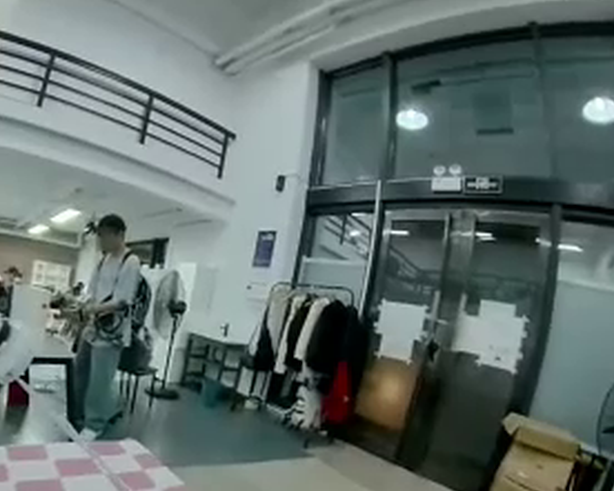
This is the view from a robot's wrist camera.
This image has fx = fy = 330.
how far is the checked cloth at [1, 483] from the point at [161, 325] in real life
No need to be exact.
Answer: 12 ft
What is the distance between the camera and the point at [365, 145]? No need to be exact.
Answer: 14 ft
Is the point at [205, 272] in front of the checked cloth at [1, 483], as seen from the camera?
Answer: No
